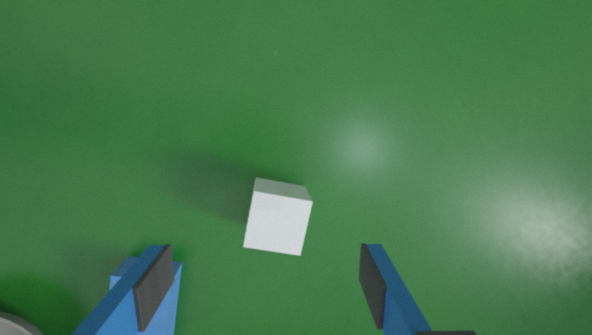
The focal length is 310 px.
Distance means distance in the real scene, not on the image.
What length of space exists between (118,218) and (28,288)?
0.325 ft

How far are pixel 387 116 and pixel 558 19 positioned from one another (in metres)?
0.165

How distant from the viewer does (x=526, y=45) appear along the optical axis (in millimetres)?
264

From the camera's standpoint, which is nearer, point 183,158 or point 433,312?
point 183,158

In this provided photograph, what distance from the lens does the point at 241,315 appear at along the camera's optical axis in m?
0.289

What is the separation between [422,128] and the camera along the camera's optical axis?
26.9 cm

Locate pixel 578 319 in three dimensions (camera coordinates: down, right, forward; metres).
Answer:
(0.160, 0.297, 0.327)

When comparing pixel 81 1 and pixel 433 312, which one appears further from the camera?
pixel 433 312

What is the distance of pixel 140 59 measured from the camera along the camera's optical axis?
238 millimetres

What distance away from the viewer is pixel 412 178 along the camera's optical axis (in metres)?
0.278

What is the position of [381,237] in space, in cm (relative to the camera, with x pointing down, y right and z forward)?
(6.5, 7.9, 28.7)

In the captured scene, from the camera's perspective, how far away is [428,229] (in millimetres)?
289

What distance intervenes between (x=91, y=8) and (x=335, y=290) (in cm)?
30.5

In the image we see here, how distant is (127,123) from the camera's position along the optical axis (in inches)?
9.68

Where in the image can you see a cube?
(278, 217)

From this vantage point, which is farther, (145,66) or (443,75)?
(443,75)

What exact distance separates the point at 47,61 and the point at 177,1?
4.20 inches

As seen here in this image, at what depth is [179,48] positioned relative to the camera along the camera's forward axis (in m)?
0.239
